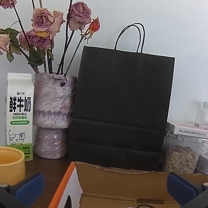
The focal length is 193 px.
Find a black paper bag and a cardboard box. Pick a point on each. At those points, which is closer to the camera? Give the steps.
Black paper bag: pixel (121, 114), depth ~ 50.5 cm
Cardboard box: pixel (125, 181), depth ~ 35.9 cm
Compare the depths: 35.9 < 50.5
Answer: cardboard box
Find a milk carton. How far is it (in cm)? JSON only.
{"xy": [19, 115], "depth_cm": 45.7}
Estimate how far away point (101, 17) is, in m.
0.559
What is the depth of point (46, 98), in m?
0.488
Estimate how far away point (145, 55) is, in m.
0.483
